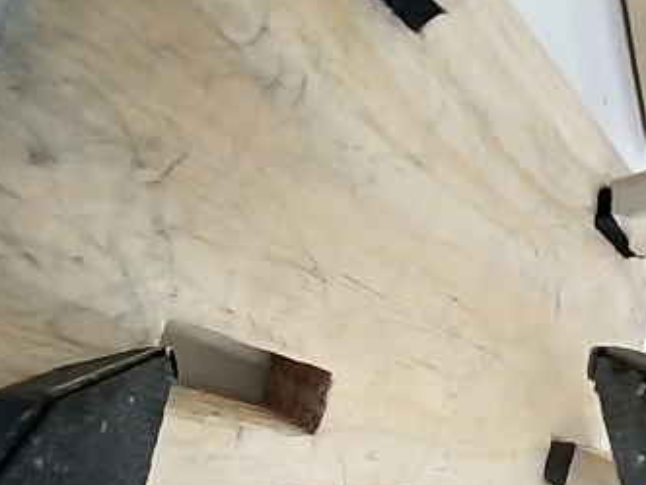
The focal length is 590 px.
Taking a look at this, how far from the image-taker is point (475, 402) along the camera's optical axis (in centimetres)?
15.9

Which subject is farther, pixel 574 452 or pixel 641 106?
pixel 641 106

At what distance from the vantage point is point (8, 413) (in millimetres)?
68

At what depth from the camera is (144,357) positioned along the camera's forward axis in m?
0.086

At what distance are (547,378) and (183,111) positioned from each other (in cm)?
14.3

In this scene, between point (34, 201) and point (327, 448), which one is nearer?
point (34, 201)

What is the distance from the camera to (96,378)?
3.02 inches

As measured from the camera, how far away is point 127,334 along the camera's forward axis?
9.9 centimetres

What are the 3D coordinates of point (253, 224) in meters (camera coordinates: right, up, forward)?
(-0.013, 0.003, 0.113)

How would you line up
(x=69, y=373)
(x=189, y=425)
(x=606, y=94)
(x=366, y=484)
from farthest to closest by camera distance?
(x=606, y=94), (x=366, y=484), (x=189, y=425), (x=69, y=373)

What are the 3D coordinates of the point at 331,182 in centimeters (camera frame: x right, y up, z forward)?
(0.2, 1.2, 12.4)

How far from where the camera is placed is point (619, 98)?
26.6 centimetres

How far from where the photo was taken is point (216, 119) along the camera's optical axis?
0.109 metres

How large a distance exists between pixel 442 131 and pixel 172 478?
0.326ft

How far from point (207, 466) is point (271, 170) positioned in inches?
2.22

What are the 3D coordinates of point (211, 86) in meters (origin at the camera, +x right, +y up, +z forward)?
(-0.018, 0.026, 0.108)

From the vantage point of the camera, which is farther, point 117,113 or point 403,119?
point 403,119

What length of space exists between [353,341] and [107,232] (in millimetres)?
55

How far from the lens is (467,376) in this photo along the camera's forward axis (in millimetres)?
157

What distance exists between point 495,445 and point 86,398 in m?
0.130

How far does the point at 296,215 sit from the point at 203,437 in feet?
0.150

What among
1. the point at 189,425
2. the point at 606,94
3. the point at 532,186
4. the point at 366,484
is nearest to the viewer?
the point at 189,425

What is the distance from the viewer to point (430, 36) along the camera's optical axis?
14.4 cm
